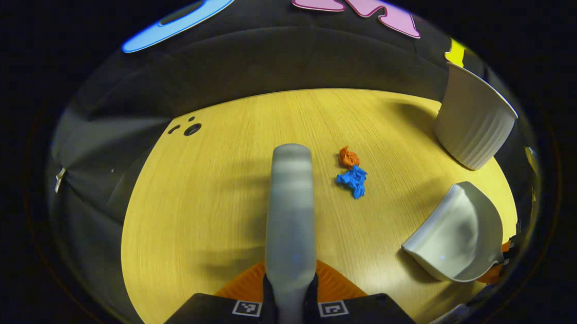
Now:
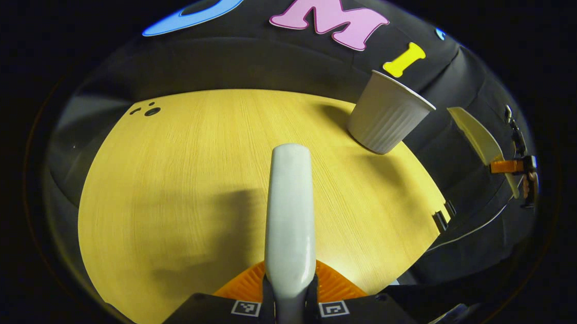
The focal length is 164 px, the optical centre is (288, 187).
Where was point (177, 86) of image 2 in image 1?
[218, 94]
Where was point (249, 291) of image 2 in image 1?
on the gripper
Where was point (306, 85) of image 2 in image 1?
[371, 79]
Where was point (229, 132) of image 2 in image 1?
hidden
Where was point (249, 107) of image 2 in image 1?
[311, 112]
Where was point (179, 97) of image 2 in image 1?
[223, 106]
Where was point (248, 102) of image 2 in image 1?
[308, 106]
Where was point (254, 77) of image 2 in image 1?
[308, 74]
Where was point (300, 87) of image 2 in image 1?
[365, 82]
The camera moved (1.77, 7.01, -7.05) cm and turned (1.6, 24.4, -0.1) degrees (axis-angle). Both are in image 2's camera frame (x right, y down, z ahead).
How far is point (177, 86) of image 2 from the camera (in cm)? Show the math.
Match in image 1: (218, 94)
Lens distortion: too large to triangulate
Depth by eye ≈ 32.0 cm
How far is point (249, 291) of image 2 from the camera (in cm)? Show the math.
Match in image 1: it moves with the camera, so can't triangulate
Depth by eye ≈ 8.1 cm
